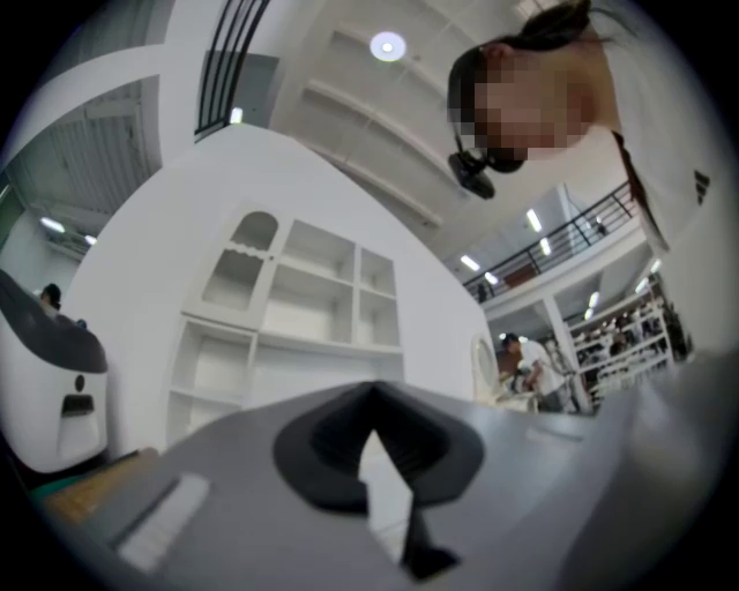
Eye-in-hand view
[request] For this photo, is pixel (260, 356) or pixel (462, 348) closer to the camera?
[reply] pixel (260, 356)
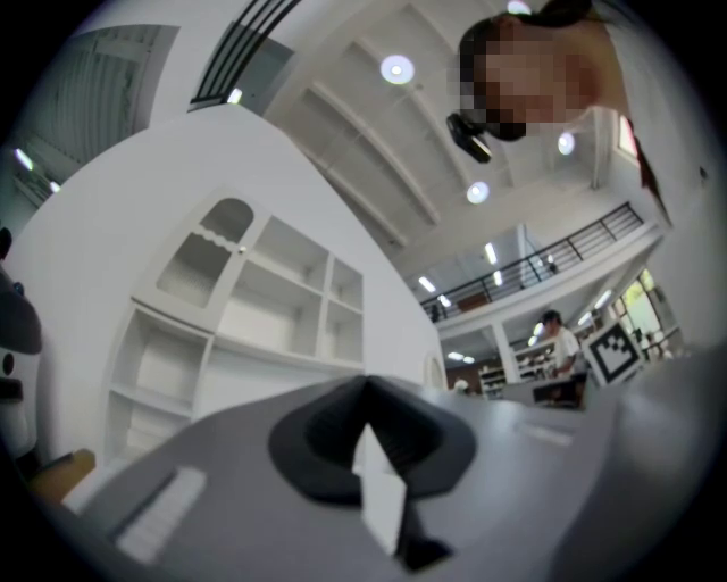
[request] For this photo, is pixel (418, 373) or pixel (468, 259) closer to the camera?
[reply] pixel (418, 373)
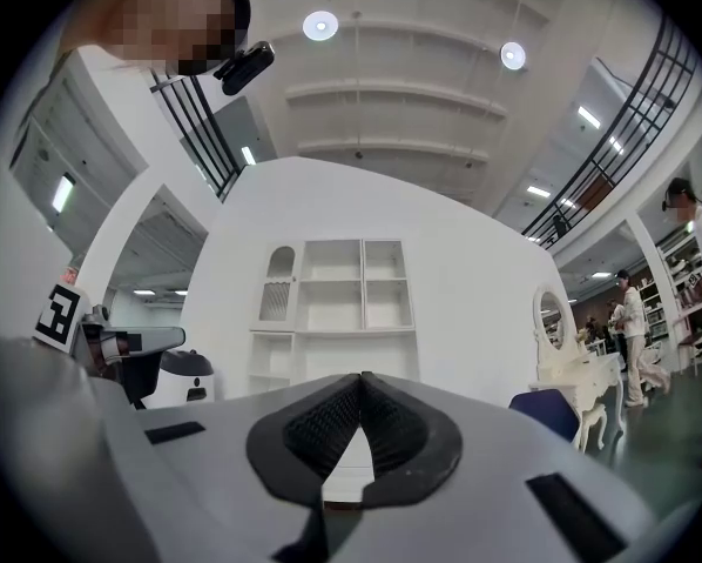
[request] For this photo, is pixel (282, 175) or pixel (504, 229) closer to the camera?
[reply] pixel (504, 229)
